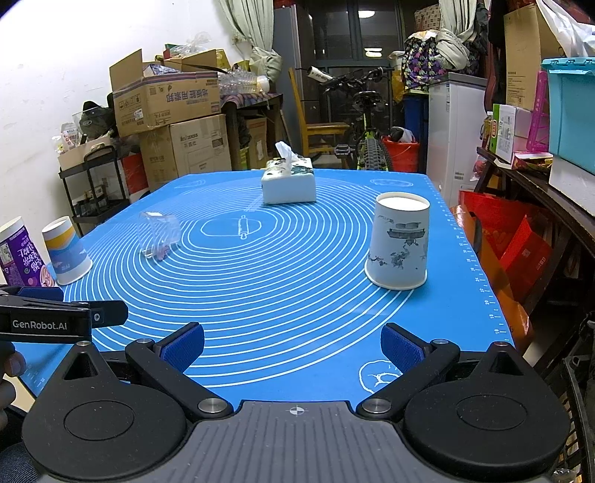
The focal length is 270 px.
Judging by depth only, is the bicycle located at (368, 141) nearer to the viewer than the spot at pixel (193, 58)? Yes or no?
yes
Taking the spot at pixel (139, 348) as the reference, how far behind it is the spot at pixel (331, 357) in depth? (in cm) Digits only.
11.7
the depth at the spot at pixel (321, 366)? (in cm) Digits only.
19.0
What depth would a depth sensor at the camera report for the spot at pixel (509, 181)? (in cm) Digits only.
90.3
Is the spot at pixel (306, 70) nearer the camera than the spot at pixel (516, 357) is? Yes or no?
no
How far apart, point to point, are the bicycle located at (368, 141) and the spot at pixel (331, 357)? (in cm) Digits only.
84.8
